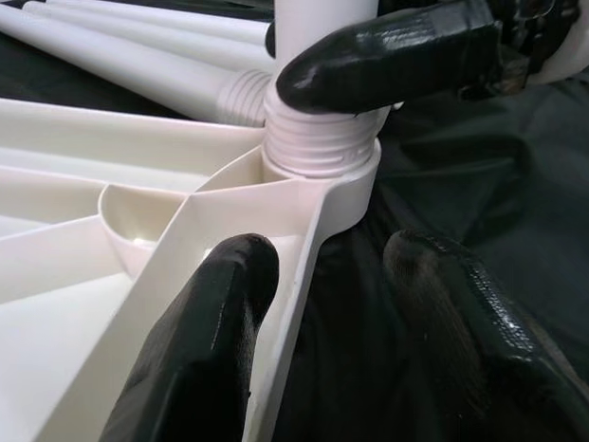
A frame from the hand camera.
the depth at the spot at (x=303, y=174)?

The camera is 17 cm from the spot at (x=303, y=174).

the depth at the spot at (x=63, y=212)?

The camera is 19 cm from the spot at (x=63, y=212).

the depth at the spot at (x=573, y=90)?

The camera is 29 cm from the spot at (x=573, y=90).

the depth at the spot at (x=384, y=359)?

The camera is 14 cm from the spot at (x=384, y=359).

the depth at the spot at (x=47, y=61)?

The camera is 34 cm from the spot at (x=47, y=61).

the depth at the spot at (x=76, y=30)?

The camera is 31 cm from the spot at (x=76, y=30).

